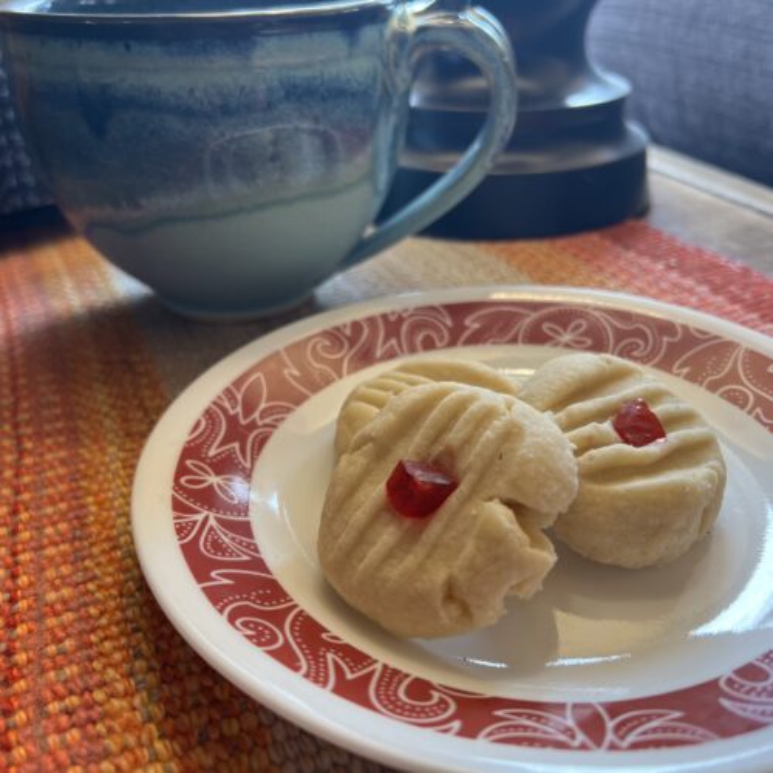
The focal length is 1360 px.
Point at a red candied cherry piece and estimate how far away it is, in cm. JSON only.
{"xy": [418, 489], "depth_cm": 25.1}
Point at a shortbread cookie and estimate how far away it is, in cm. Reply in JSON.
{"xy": [456, 521], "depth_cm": 24.7}
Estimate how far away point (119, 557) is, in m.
0.274
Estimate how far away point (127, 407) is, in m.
0.332
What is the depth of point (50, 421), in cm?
32.5
